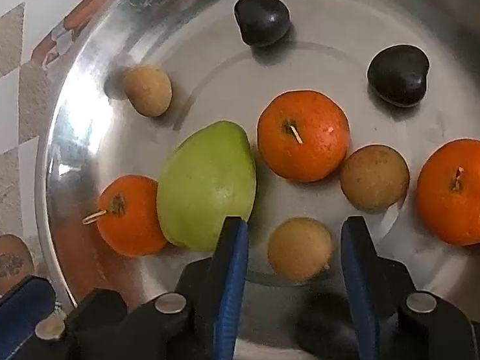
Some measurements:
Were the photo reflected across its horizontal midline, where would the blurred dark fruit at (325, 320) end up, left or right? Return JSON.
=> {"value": "right"}
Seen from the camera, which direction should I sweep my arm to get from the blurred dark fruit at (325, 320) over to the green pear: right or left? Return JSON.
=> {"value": "left"}
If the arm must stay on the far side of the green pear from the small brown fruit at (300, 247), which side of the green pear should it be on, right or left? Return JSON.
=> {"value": "left"}
